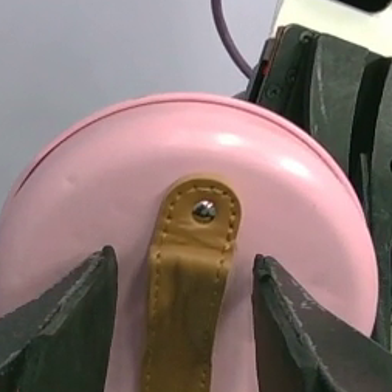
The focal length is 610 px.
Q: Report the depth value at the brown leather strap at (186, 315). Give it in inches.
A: Roughly 5.9 inches
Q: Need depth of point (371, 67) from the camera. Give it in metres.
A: Roughly 0.230 metres
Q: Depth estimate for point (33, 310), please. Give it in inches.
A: Roughly 4.1 inches
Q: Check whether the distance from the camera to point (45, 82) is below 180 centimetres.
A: Yep
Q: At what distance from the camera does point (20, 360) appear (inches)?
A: Roughly 3.3 inches
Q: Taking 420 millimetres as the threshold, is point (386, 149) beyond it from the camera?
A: Nope
